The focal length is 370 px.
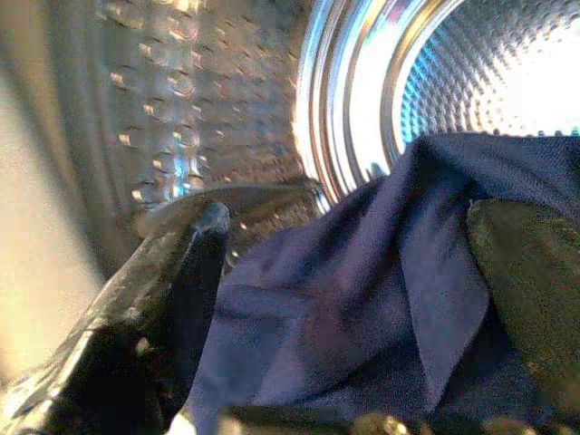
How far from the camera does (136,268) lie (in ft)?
0.210

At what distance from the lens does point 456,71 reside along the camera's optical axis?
18.69 inches

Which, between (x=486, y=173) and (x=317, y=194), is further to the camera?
(x=317, y=194)

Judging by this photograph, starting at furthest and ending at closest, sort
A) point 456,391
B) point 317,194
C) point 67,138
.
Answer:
point 317,194 → point 67,138 → point 456,391

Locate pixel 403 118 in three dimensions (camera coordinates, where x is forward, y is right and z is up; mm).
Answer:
(524, 161, 136)

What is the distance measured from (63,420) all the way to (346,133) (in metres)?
0.541

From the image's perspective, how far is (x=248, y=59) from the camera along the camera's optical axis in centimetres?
47.1

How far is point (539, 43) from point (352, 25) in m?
0.230

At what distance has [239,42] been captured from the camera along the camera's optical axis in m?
0.448

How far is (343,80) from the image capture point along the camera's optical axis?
0.544 metres

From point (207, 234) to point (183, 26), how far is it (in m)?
0.358

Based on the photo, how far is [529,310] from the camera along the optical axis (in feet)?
0.244

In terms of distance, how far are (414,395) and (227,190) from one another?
0.348m

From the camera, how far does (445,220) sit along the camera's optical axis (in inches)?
3.99

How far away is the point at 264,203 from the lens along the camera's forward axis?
1.592 feet

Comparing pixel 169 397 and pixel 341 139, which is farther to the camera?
pixel 341 139

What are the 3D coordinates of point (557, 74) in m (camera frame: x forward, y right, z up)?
(0.412, 0.300, 0.156)

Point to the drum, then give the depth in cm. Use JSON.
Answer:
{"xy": [489, 82], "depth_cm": 45.5}
